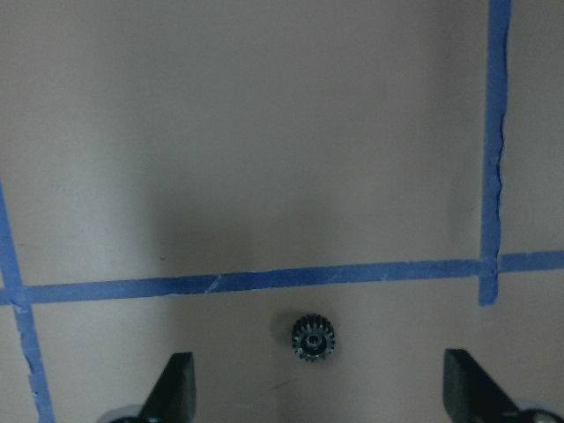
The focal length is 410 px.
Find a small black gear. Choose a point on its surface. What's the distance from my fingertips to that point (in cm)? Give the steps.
Where the fingertips would meet: at (316, 359), depth ≈ 16.0 cm
Small black gear: at (312, 332), depth ≈ 21.0 cm
Forward = object depth - fingertip depth = 21.0 - 16.0 = 5.0 cm
Right of the fingertips ≈ 0.2 cm
Down from the fingertips ≈ 0.4 cm
Total distance = sqrt(forward^2 + right^2 + down^2) = sqrt(5.0^2 + 0.2^2 + 0.4^2) = 5.0 cm
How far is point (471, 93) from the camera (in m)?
0.188
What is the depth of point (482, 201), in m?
0.198
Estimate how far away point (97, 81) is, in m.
0.190
